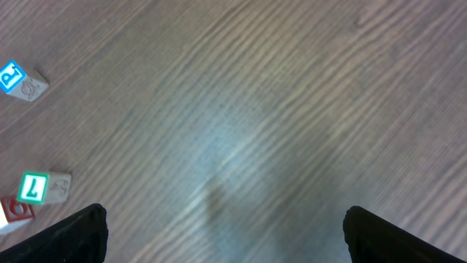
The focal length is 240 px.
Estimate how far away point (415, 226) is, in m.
0.22
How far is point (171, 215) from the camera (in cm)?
24.6
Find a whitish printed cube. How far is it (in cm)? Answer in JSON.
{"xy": [23, 84], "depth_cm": 26.3}
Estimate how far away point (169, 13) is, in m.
0.29
